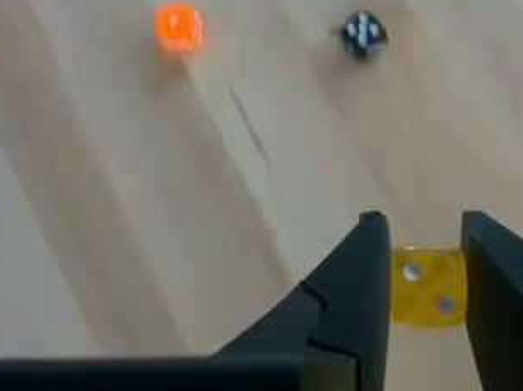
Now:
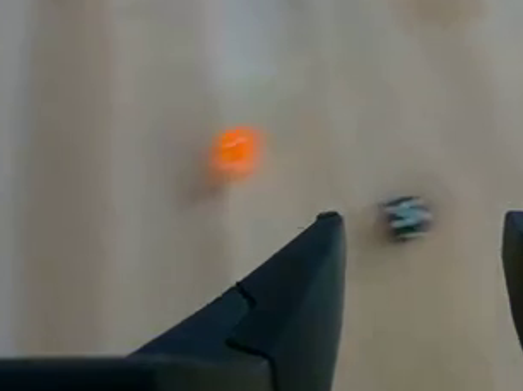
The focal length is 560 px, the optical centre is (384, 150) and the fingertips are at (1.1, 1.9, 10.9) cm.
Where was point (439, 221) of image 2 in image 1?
[395, 32]
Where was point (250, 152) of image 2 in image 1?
[196, 26]
